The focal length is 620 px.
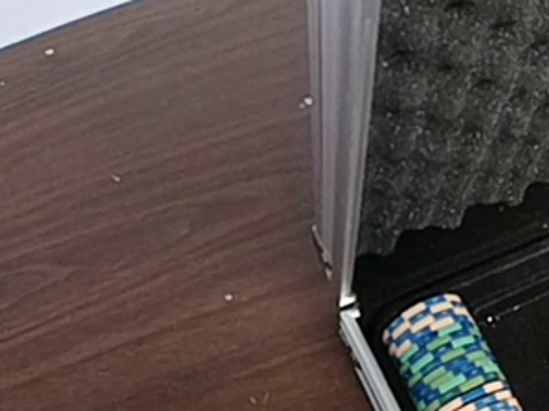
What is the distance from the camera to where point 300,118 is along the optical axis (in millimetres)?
373

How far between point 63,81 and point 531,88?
332mm

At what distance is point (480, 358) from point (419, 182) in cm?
7.4

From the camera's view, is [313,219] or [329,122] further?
[313,219]

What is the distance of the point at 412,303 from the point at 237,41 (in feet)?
0.816

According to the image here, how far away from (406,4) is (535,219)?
0.161 metres

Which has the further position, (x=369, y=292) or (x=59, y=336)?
(x=59, y=336)

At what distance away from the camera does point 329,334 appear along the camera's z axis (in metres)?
0.288

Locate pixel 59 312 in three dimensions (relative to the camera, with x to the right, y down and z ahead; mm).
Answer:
(-114, 54, 311)

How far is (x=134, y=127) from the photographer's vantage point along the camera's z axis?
0.384 metres

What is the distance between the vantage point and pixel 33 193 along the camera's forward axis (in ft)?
1.193

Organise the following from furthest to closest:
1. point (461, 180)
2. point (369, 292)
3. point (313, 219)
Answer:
point (313, 219)
point (369, 292)
point (461, 180)

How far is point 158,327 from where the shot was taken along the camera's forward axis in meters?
0.299

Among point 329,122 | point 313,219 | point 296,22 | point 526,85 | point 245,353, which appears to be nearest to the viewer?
point 329,122

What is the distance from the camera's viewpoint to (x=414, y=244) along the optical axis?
0.858 ft

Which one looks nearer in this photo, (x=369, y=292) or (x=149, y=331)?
(x=369, y=292)

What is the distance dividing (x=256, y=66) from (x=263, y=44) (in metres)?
0.024

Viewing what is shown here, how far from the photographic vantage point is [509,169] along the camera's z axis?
0.803 feet

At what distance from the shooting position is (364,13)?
0.119m

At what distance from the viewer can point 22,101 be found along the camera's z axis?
418 millimetres

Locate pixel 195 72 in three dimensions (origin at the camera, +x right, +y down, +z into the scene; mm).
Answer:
(-52, -90, 409)

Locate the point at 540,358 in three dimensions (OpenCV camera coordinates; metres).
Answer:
(0.124, 0.068, 0.261)

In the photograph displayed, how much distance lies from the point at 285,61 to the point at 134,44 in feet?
0.377
